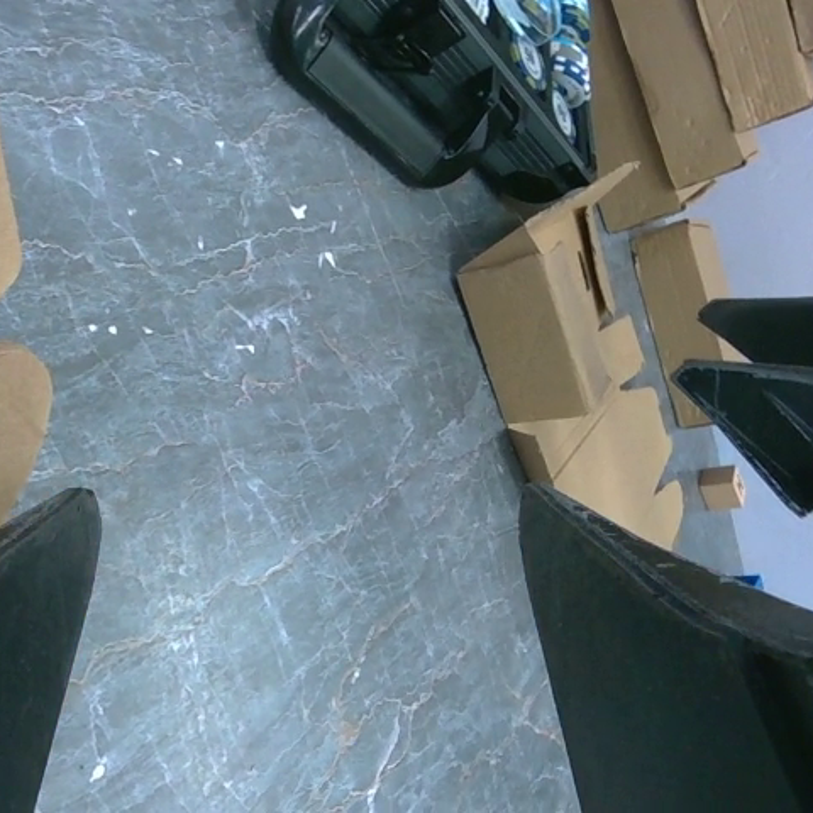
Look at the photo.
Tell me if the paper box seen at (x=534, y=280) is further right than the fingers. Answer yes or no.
Yes.

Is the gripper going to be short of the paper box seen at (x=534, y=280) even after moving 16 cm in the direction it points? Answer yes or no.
Yes.

